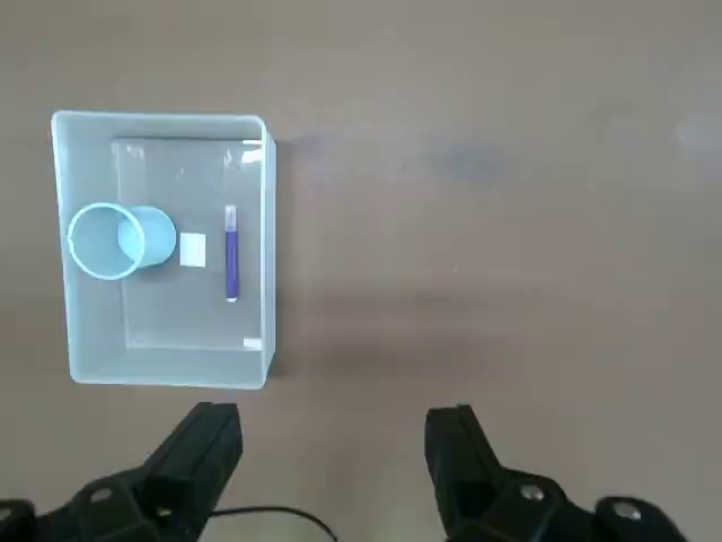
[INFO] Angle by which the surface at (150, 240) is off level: 87°
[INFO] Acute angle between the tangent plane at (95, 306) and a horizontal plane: 85°
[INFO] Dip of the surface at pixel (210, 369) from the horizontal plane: 87°
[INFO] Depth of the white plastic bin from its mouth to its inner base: 9.9cm
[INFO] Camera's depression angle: 82°
